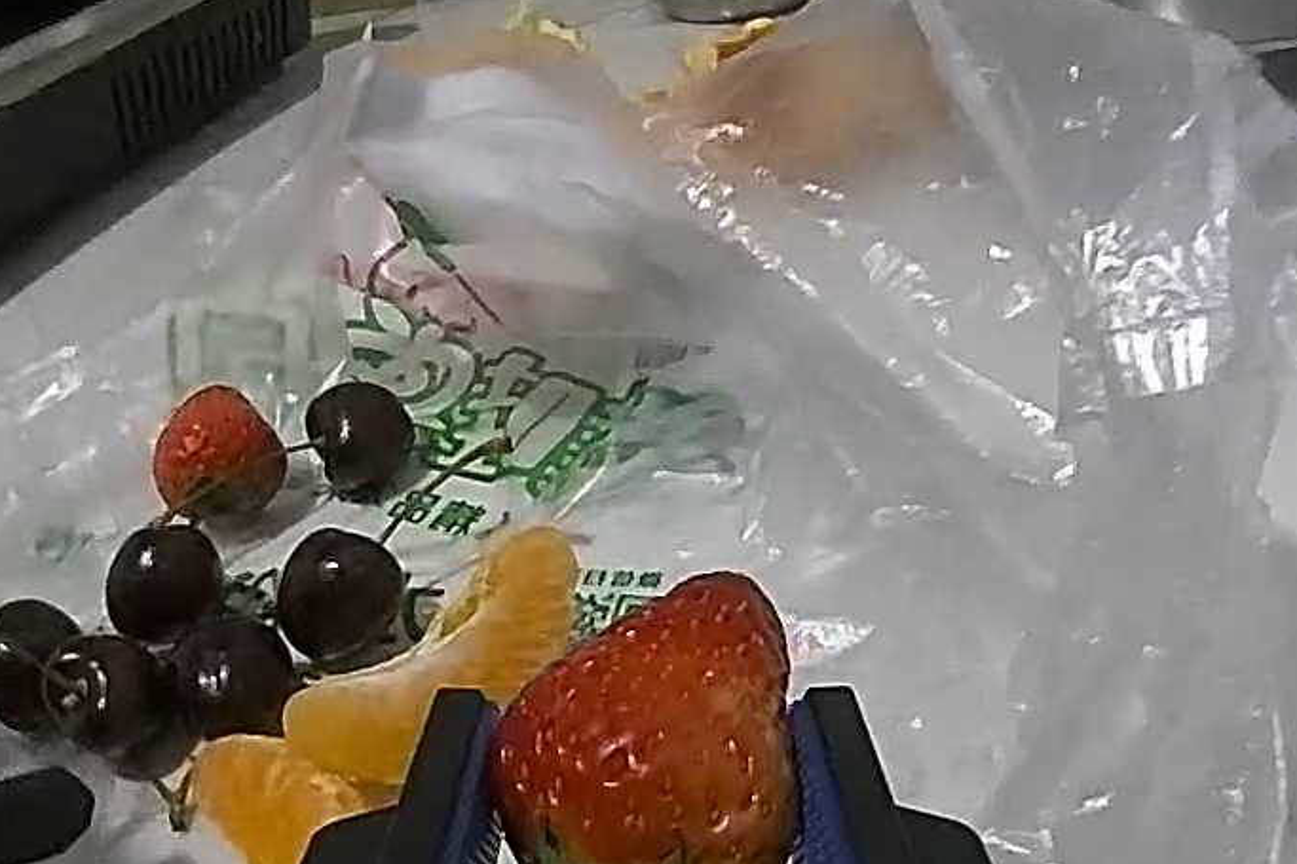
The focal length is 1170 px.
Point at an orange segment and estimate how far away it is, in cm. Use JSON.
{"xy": [504, 631], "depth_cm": 20.9}
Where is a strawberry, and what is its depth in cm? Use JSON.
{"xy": [640, 768], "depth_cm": 10.5}
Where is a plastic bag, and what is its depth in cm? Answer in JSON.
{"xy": [925, 314], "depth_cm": 19.0}
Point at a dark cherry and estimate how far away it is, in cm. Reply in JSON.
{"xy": [166, 572], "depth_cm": 24.2}
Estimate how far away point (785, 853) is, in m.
0.106
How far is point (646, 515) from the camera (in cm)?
26.6
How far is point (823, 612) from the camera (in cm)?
20.9
